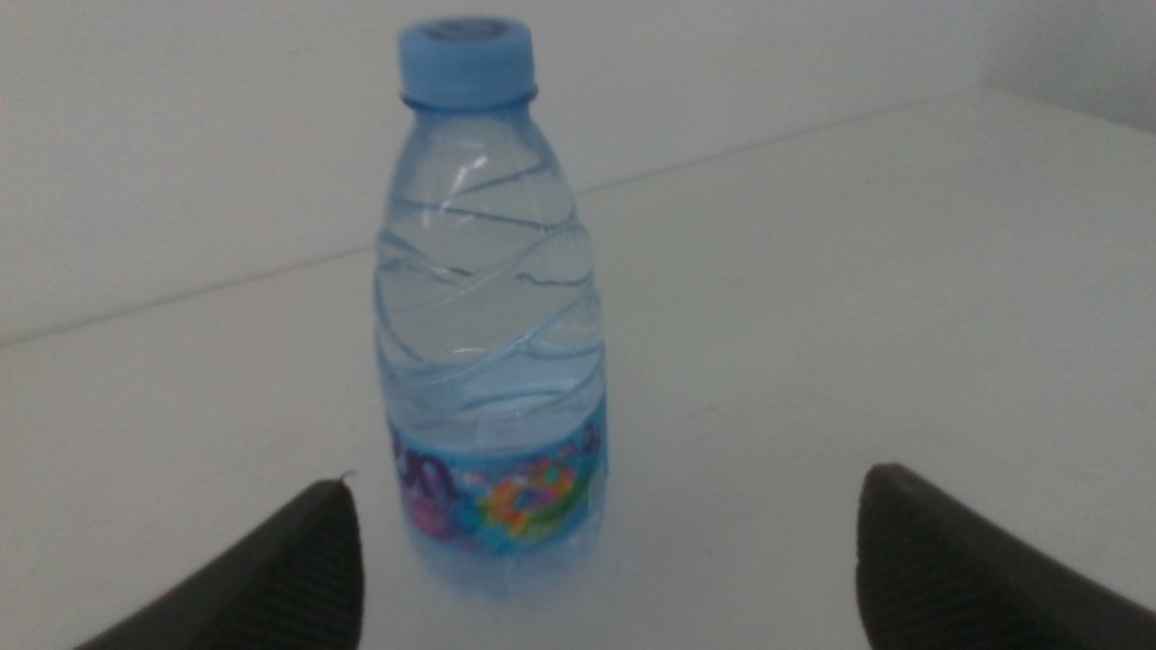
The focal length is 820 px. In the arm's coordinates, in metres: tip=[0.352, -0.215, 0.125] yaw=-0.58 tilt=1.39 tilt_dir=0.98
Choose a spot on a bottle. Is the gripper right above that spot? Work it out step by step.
Bottle: pixel (492, 367)
Going straight down, the gripper lands: below the picture
Error right in the picture: about -0.026 m
Error up in the picture: about 0.087 m
Picture right, in the arm's axes = (cos(yaw), sin(yaw)) = (cos(-0.58), sin(-0.58)) = (0.836, -0.548)
Picture up, in the arm's axes = (-sin(yaw), cos(yaw)) = (0.548, 0.836)
Move = error right * picture right + error up * picture up = -0.026 * (0.836, -0.548) + 0.087 * (0.548, 0.836) = (0.026, 0.087) m
Target = tip + move = (0.352, -0.215) + (0.026, 0.087) = (0.378, -0.128) m
Length of the move = sqrt(0.026^2 + 0.087^2) = 0.091 m
Lined up (within 0.02 m)? 0.091 >= 0.02, so no
